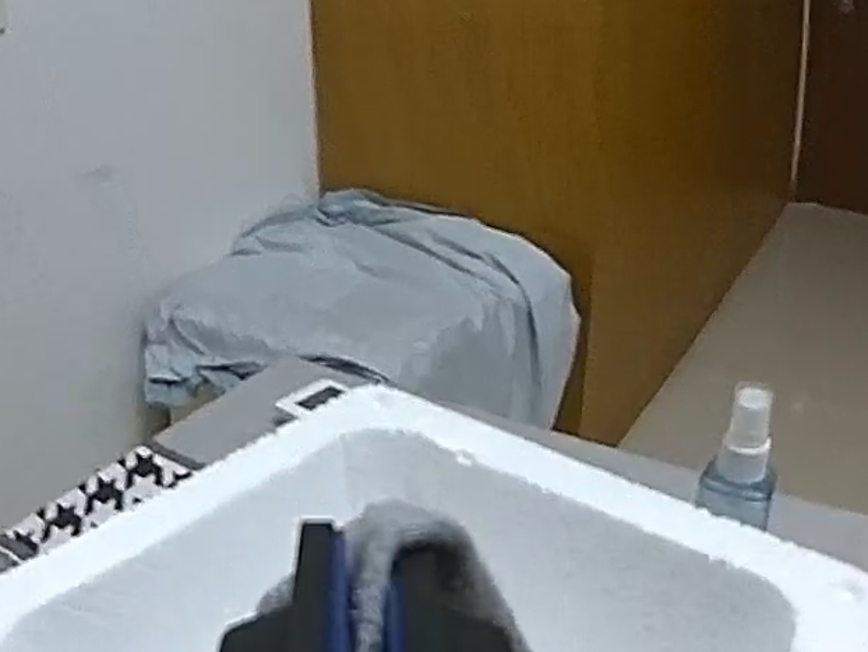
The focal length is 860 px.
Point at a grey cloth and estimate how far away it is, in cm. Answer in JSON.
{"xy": [455, 312], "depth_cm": 129.0}
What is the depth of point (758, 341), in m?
2.30
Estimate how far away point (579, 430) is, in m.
1.60
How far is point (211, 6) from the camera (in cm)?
137.8
